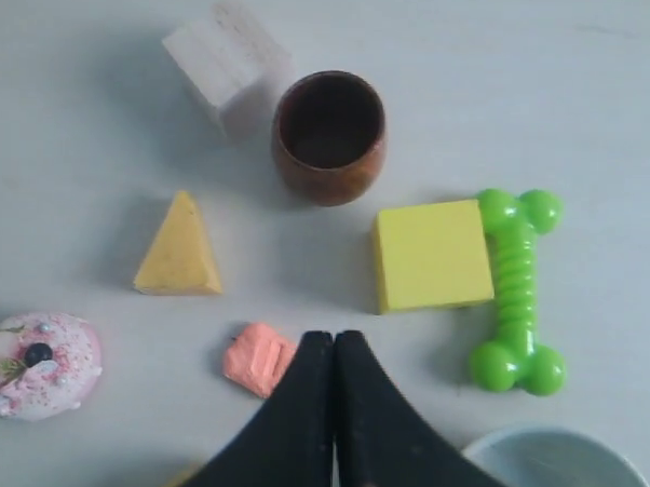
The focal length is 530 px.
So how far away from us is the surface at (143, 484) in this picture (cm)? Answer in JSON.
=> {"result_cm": 35.2}
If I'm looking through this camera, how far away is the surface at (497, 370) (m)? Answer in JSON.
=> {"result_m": 0.332}
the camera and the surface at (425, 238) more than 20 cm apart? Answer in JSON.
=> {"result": true}
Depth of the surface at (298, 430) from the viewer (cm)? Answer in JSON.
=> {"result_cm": 7.9}
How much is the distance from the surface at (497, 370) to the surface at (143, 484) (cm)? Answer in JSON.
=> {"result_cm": 23.6}
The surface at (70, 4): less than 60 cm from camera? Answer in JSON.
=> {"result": true}
